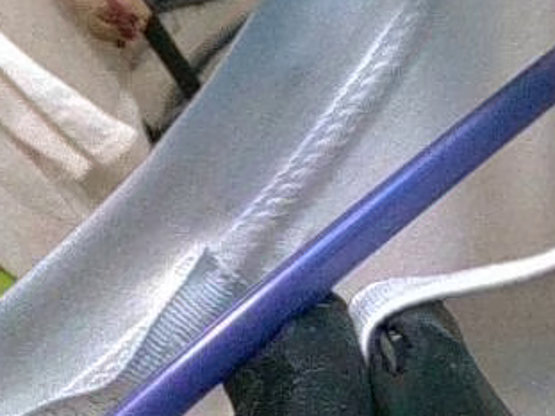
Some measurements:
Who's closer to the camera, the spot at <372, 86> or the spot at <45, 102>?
The spot at <372, 86>
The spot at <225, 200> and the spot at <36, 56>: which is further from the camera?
The spot at <36, 56>
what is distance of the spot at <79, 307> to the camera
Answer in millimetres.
110 mm
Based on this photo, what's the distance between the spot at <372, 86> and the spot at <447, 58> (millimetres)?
13 mm
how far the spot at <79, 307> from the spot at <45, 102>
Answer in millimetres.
524 mm
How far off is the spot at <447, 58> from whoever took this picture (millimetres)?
116 mm
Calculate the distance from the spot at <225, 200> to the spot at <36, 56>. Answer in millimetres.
604 mm
